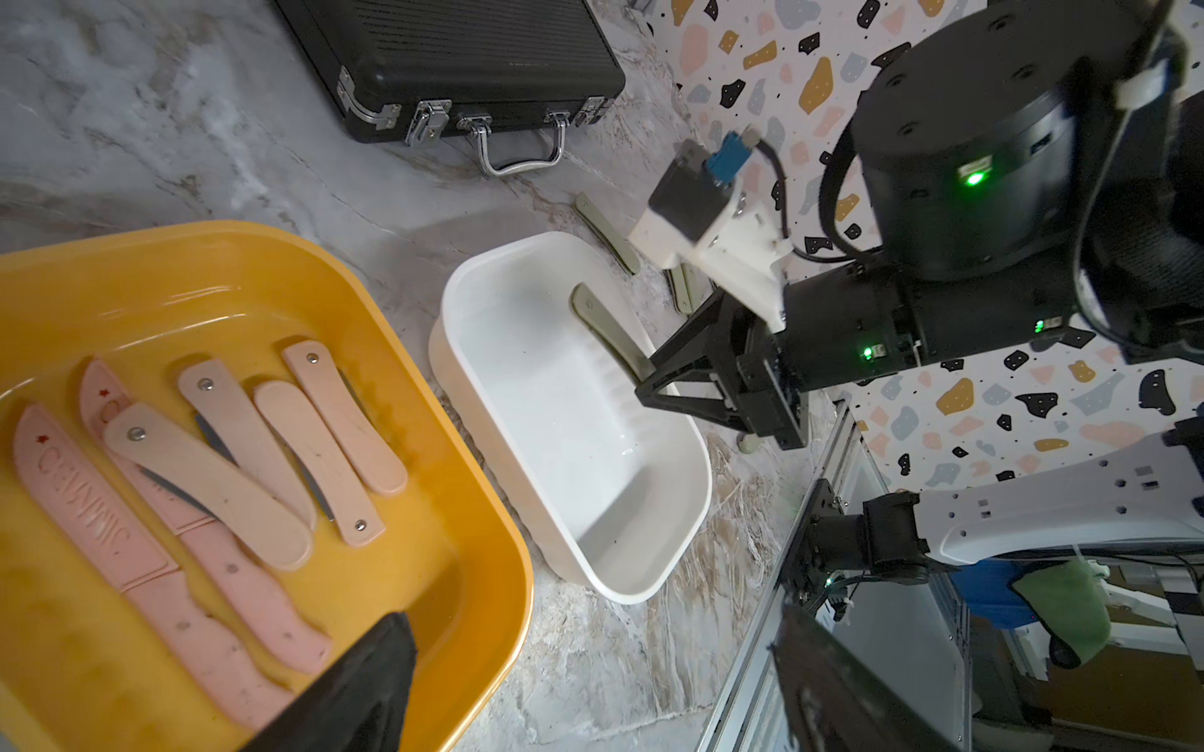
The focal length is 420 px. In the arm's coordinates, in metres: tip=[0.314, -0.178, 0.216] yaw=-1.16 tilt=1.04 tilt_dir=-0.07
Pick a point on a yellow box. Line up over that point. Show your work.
Yellow box: pixel (495, 521)
Where the gripper would land: (379, 603)
Offset right in the picture ≈ 0.040 m
Offset up in the picture ≈ 0.039 m
Picture right, in the arm's axes = (cos(yaw), sin(yaw)) = (cos(-1.16), sin(-1.16)) = (0.399, -0.917)
Picture up, in the arm's axes = (-sin(yaw), cos(yaw)) = (0.917, 0.399)
Move = offset right × picture right + offset up × picture up = 0.040 × (0.399, -0.917) + 0.039 × (0.917, 0.399) = (0.052, -0.021) m
New position = tip + move = (0.314, -0.178) + (0.052, -0.021) = (0.366, -0.199) m
Distance to move = √(0.052² + (-0.021)²) = 0.056 m
Lined up before moving (within 0.02 m)? 0.056 ≥ 0.02, so no
